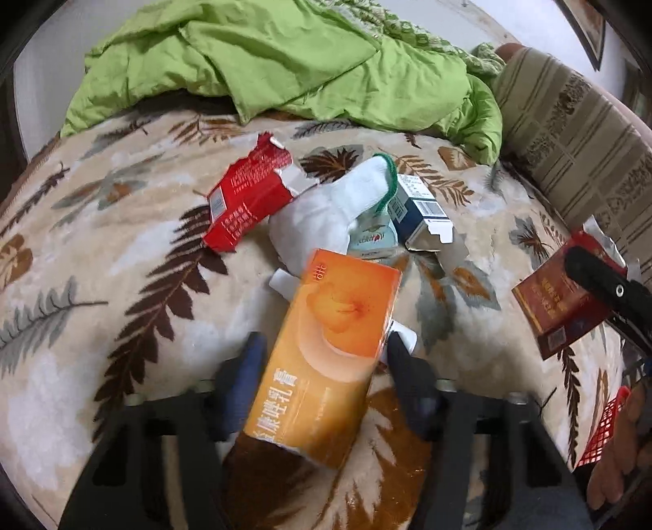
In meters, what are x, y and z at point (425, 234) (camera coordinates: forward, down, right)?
(0.204, -0.032, 0.087)

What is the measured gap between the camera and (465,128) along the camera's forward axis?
516 mm

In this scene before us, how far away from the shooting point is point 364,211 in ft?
0.523

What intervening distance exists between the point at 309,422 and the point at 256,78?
0.434 metres

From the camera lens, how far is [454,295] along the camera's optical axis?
200mm

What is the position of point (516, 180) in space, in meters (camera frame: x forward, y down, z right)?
(0.485, -0.240, 0.502)

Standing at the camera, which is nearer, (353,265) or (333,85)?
(353,265)

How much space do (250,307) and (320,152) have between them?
0.788 feet

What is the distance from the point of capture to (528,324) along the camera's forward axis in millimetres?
191

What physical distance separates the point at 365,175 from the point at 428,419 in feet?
0.459

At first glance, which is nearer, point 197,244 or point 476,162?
point 197,244

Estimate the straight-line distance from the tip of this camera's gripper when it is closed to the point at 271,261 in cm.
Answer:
7.7

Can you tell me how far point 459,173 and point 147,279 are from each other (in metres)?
0.479

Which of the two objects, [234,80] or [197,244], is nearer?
[197,244]

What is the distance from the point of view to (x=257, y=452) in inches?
3.92

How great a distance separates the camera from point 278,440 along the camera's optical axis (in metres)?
0.080

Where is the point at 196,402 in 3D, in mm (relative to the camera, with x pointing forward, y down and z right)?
(64, 41, -40)

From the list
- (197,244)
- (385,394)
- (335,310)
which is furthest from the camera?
(197,244)

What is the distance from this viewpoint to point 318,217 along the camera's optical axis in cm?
14.9

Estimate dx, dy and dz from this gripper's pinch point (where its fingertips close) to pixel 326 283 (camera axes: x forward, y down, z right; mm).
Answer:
(-13, -30, 1)

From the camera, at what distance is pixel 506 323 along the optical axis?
0.189 m

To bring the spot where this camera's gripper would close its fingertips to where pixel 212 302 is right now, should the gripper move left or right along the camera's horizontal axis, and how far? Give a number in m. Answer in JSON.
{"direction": "left", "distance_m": 0.073}

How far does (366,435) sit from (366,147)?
376 millimetres

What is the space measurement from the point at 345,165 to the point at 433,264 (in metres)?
0.168

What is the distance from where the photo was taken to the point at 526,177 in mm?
536

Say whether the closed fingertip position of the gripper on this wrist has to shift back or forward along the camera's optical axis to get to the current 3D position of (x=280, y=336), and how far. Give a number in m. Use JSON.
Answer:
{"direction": "back", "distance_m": 0.026}

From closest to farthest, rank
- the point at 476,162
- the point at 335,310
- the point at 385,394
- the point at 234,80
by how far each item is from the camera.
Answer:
the point at 335,310 < the point at 385,394 < the point at 234,80 < the point at 476,162
